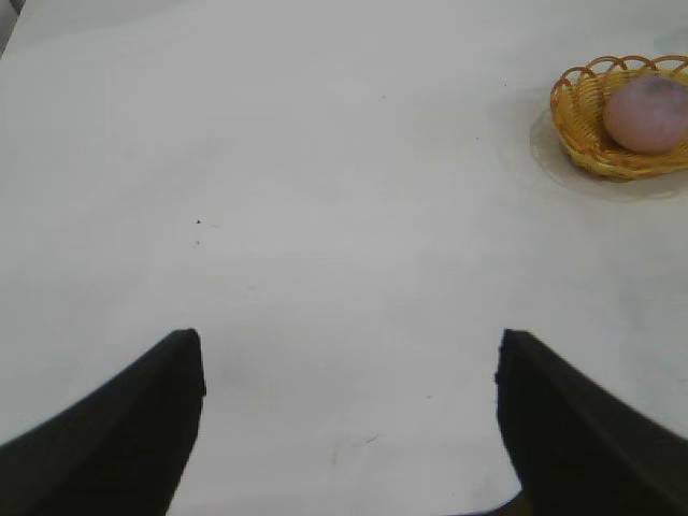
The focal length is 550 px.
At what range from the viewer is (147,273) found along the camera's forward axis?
401 mm

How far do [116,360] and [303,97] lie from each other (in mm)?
278

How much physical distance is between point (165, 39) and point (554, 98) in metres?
0.374

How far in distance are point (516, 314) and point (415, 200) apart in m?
0.119

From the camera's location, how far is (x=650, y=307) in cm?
38.7

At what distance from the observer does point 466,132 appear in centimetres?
48.7

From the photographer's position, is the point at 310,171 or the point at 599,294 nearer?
the point at 599,294

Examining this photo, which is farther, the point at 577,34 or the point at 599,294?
the point at 577,34

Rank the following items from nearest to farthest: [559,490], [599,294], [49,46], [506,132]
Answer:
1. [559,490]
2. [599,294]
3. [506,132]
4. [49,46]

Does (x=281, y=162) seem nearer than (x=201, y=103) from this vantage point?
Yes

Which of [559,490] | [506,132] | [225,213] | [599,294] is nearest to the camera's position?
[559,490]

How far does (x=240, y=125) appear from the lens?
0.488 meters

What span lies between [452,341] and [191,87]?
1.090 feet

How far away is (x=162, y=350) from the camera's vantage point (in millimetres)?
107

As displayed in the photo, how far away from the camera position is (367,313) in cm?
38.5

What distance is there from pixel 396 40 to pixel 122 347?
0.387 meters

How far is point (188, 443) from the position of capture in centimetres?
11.5

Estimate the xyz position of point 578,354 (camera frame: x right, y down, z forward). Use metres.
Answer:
(0.150, 0.073, 0.367)

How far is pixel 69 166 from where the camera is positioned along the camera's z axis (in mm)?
460

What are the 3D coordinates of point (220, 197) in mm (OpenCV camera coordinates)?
(-103, -37, 442)

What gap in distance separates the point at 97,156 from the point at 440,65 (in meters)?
0.322

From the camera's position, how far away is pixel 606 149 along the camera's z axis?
462 millimetres

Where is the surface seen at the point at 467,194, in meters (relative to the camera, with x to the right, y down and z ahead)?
(0.093, -0.040, 0.447)
